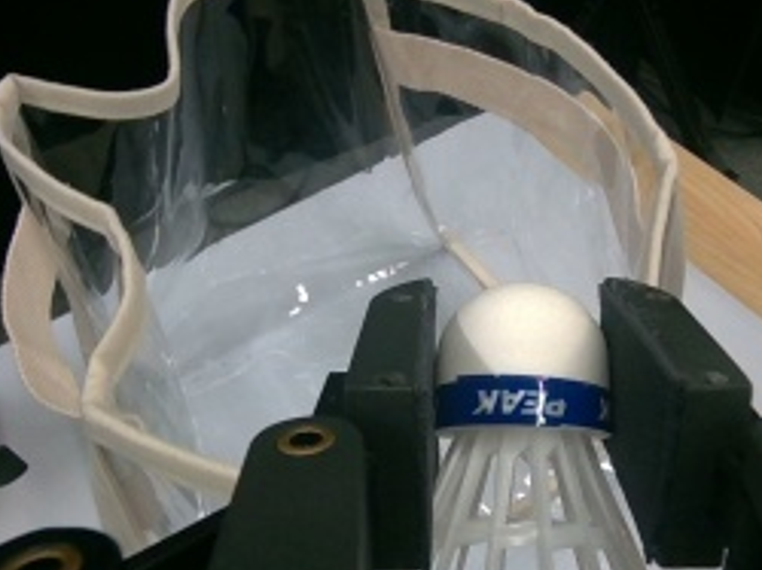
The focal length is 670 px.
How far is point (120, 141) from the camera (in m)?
0.288
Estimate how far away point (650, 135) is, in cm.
19.9
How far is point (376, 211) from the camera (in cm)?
47.6
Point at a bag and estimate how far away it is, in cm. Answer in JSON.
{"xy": [321, 190], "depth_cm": 48.3}
